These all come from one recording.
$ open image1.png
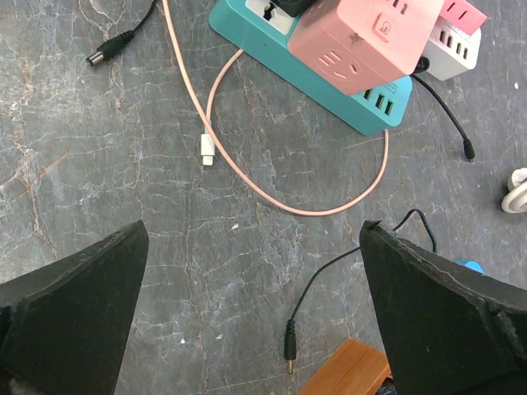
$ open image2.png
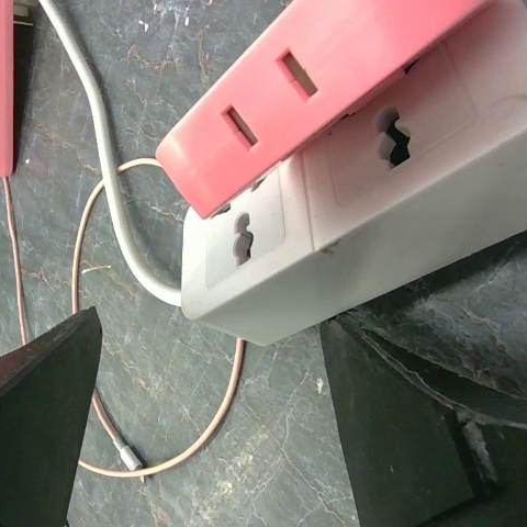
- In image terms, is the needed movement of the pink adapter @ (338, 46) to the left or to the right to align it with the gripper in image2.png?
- Left
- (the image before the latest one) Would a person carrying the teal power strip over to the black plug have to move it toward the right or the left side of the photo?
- Left
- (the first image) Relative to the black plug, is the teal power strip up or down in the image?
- Down
